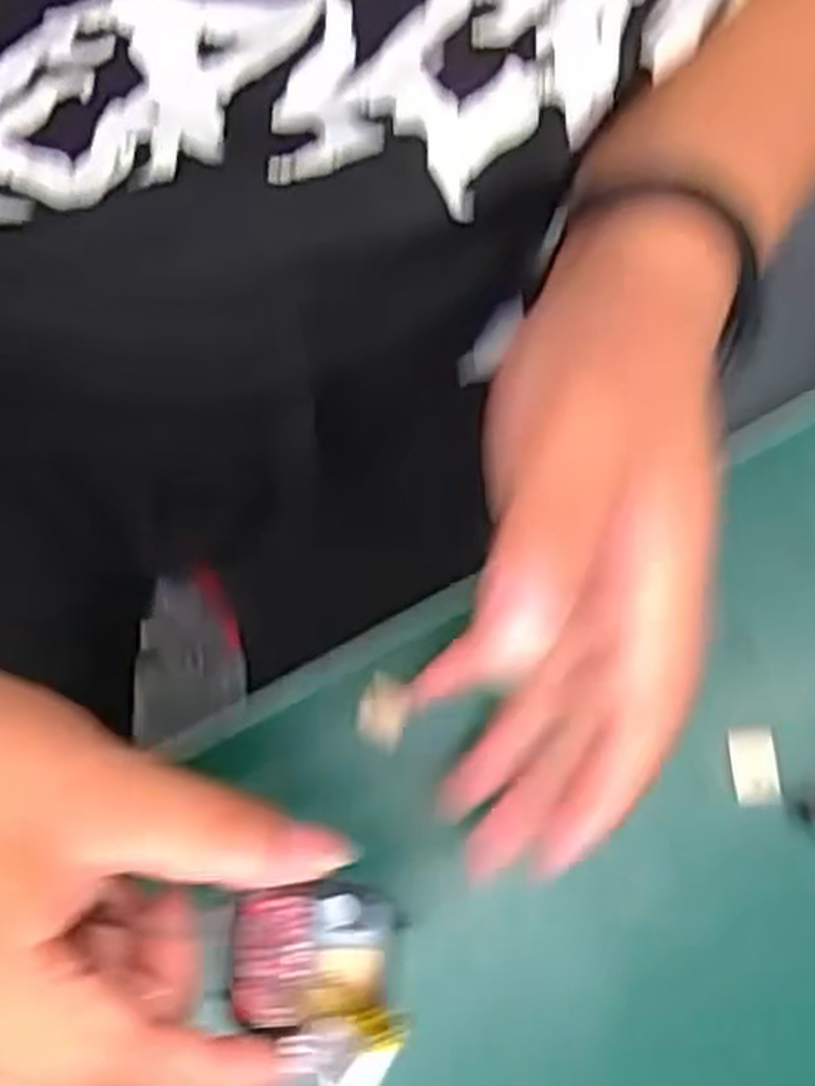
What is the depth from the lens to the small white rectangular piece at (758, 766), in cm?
37.1
